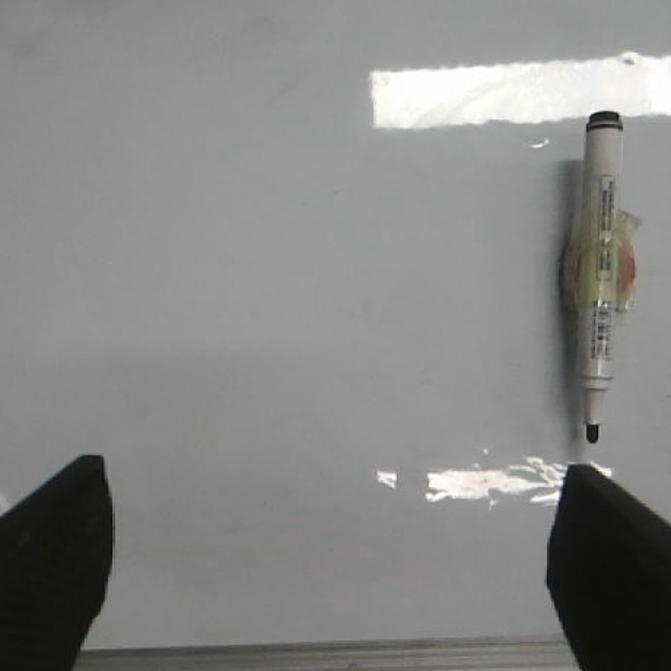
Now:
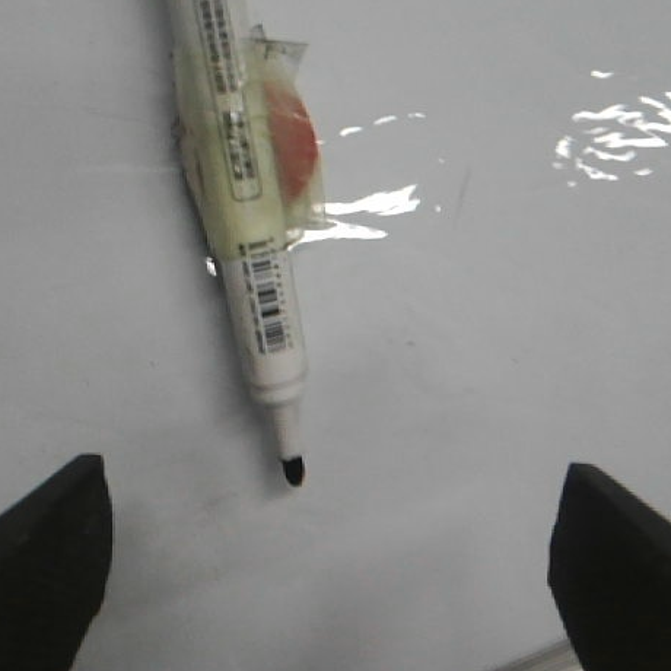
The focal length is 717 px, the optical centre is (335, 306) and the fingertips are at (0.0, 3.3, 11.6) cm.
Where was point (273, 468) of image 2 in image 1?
[576, 437]
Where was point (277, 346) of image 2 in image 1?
[603, 356]
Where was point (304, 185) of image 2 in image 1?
[627, 287]
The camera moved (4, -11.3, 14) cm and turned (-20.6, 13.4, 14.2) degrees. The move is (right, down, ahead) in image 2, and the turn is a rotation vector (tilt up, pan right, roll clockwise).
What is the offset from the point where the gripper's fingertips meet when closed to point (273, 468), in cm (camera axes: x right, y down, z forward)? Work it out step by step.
In image 1: (576, 437)
Lens distortion: small
With the camera's turn undone = (576, 437) rotated by (20.6, -13.4, -14.2) degrees = (394, 137)
Shift in y = 137 - 468 = -331 px
Pixels from centre = 137 - 306 = -169 px
Depth = (focal length * move down - pixels from centre * move ahead) / shift = (717 * (-11.3) - (-169) * 14) / (-331) = (-8102.1 - (-2366)) / (-331) = -5736.1 / (-331) = 17.3 cm
Right of the camera = (x - centre x) * depth / focal length = (273 - 335) * 17.3 / 717 = -1.5 cm
Down from the camera = (y - centre y) * depth / focal length = (468 - 306) * 17.3 / 717 = 3.9 cm
From the fingertips = (right, down, depth) - fingertips = (-1.5, 3.9, 17.3) - (0.0, 3.3, 11.6) = (-1.5, 0.6, 5.7) cm
Between the fingers? no
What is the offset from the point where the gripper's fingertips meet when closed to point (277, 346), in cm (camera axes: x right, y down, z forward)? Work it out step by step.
In image 1: (603, 356)
Lens distortion: small
With the camera's turn undone = (603, 356) rotated by (20.6, -13.4, -14.2) degrees = (405, 50)
Shift in y = 50 - 346 = -296 px
Pixels from centre = 50 - 306 = -256 px
Depth = (focal length * move down - pixels from centre * move ahead) / shift = (717 * (-11.3) - (-256) * 14) / (-296) = (-8102.1 - (-3584)) / (-296) = -4518.1 / (-296) = 15.3 cm
Right of the camera = (x - centre x) * depth / focal length = (277 - 335) * 15.3 / 717 = -1.2 cm
Down from the camera = (y - centre y) * depth / focal length = (346 - 306) * 15.3 / 717 = 0.9 cm
From the fingertips = (right, down, depth) - fingertips = (-1.2, 0.9, 15.3) - (0.0, 3.3, 11.6) = (-1.2, -2.4, 3.7) cm
Between the fingers? no
